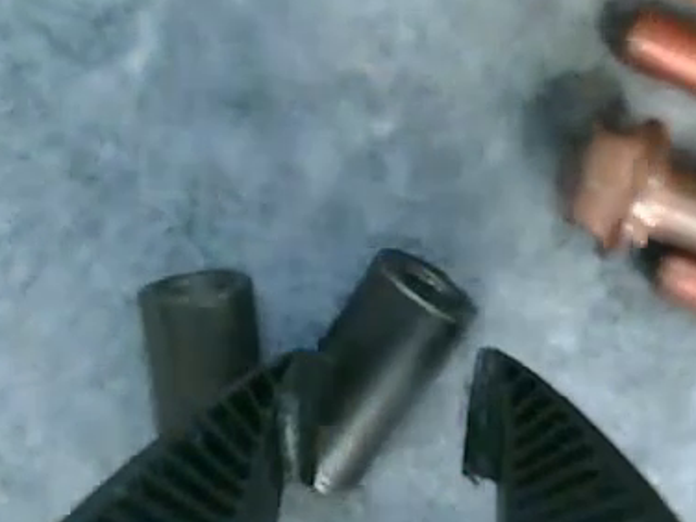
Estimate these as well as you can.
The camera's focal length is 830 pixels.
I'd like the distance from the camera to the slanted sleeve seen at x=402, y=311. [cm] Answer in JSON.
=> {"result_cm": 12.2}
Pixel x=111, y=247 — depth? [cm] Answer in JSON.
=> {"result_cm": 14.1}
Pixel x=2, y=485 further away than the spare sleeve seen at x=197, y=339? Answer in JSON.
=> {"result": true}
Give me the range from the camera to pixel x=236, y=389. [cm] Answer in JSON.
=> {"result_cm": 11.6}
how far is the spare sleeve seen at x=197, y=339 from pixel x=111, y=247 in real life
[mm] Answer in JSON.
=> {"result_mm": 26}
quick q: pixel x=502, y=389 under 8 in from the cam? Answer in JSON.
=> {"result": true}
